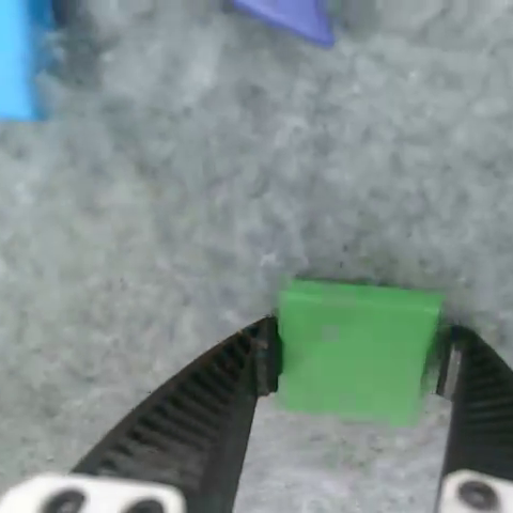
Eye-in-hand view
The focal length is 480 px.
Does the green square fit in 7.2 cm of space side to side? Yes or no?
yes
Can you tell how far the green square is from the camera?
12.5 cm
